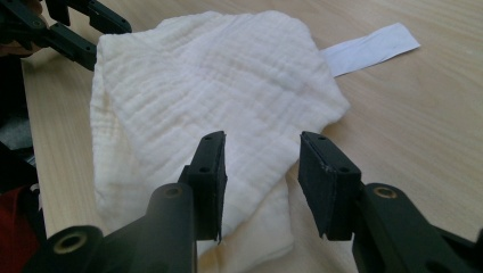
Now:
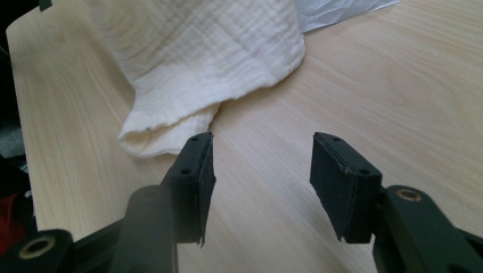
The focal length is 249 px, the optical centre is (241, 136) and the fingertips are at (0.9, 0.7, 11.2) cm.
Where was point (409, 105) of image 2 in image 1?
[440, 107]
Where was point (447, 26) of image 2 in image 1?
[482, 23]
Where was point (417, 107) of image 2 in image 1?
[449, 109]
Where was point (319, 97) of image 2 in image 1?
[342, 96]
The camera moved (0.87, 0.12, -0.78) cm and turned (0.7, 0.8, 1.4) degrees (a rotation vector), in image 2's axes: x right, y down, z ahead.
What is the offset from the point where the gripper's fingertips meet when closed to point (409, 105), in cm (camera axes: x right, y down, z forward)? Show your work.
Same point in image 1: (440, 107)
Lens distortion: small
Without the rotation = (440, 107) rotated by (-0.7, -0.8, -1.4) degrees = (433, 106)
Disparity in x = 433 - 409 = 24 px
Pixels from centre = 433 - 241 = 192 px
Depth = (focal length * move right - pixels from centre * move ahead) / disparity = (249 * 0.87 - 192 * (-0.78)) / 24 = (216.63 - (-149.76)) / 24 = 366.39 / 24 = 15.3 cm
Right of the camera ~ 10.5 cm
Down from the camera ~ -1.9 cm
From the fingertips = (right, down, depth) - fingertips = (10.5, -1.9, 15.3) - (0.9, 0.7, 11.2) = (9.6, -2.6, 4.1) cm
Would closing now pinch that exact spot? no
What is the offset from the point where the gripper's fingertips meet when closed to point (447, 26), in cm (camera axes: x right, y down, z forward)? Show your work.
Same point in image 1: (482, 23)
Lens distortion: small
Without the rotation = (482, 23) rotated by (-0.7, -0.8, -1.4) degrees = (471, 22)
Disparity in x = 471 - 447 = 24 px
Pixels from centre = 471 - 241 = 230 px
Depth = (focal length * move right - pixels from centre * move ahead) / disparity = (249 * 0.87 - 230 * (-0.78)) / 24 = (216.63 - (-179.4)) / 24 = 396.03 / 24 = 16.5 cm
Right of the camera ~ 13.8 cm
Down from the camera ~ -7.4 cm
From the fingertips = (right, down, depth) - fingertips = (13.8, -7.4, 16.5) - (0.9, 0.7, 11.2) = (12.9, -8.1, 5.3) cm
Would closing now pinch that exact spot? no
